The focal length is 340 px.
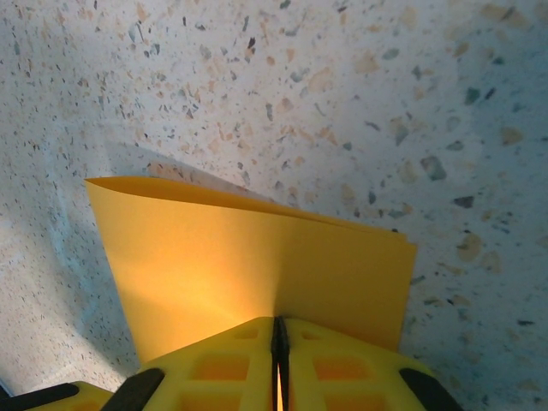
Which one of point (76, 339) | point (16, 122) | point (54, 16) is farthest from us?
point (76, 339)

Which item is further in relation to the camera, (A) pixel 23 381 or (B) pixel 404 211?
(A) pixel 23 381

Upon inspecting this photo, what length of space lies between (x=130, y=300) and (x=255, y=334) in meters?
0.071

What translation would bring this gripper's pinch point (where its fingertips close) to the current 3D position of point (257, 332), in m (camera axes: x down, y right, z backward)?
(-0.005, -0.006, 0.014)

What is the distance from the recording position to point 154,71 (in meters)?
0.090

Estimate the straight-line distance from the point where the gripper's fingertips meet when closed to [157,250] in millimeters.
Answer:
46

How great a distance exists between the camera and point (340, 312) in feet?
0.258

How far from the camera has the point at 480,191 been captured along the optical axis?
0.056 m

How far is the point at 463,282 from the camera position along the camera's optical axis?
62 millimetres

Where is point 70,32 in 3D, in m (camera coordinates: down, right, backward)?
(-0.056, -0.065, -0.105)

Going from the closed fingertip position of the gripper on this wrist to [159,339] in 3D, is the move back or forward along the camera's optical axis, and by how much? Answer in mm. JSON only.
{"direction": "forward", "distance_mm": 34}

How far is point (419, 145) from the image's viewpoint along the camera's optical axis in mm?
59

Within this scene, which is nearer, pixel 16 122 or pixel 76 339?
pixel 16 122

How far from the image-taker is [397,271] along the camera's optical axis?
0.224ft

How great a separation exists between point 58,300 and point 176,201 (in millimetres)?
148

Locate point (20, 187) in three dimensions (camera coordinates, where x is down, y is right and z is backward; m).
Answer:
(-0.011, -0.130, -0.169)

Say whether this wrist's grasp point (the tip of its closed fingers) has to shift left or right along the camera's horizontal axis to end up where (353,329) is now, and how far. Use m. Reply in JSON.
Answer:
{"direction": "right", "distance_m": 0.017}

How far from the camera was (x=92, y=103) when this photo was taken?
11.0 centimetres

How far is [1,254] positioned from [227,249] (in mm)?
224

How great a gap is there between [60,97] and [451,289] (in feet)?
0.451

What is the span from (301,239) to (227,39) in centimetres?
4.8

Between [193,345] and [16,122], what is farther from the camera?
[16,122]

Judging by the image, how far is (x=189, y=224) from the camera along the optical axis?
9.3 cm

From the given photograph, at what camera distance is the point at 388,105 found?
60mm

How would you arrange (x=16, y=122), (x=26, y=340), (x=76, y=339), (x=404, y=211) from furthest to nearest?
(x=26, y=340)
(x=76, y=339)
(x=16, y=122)
(x=404, y=211)

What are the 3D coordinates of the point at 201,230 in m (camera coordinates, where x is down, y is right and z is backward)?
(0.006, -0.020, -0.092)

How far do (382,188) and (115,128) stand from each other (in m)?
0.087
